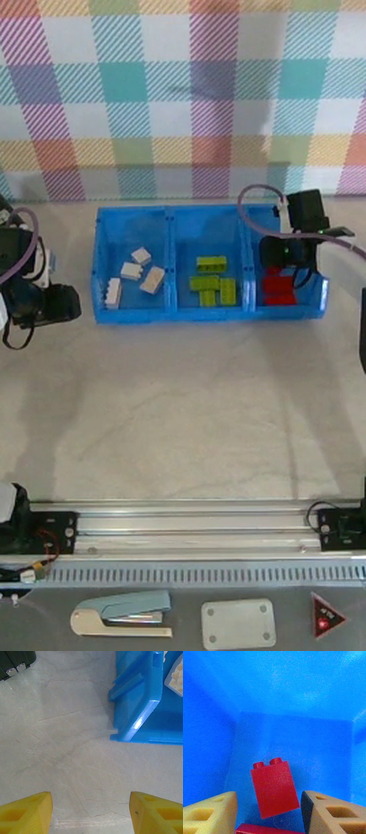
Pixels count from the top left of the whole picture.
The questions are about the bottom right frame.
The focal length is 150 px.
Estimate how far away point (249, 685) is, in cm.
12.3
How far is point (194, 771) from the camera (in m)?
0.106
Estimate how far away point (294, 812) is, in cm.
14.7
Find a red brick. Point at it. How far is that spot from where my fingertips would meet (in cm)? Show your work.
Where the fingertips would meet: pixel (269, 799), depth ~ 9.3 cm
Red brick: pixel (274, 788), depth ~ 12.2 cm
Ahead = object depth - fingertip depth = 12.2 - 9.3 = 2.9 cm
Right of the fingertips ~ 0.5 cm
Down from the fingertips ~ 0.2 cm
Total distance = sqrt(ahead**2 + right**2 + down**2) = sqrt(2.9**2 + 0.5**2 + 0.2**2) = 2.9 cm
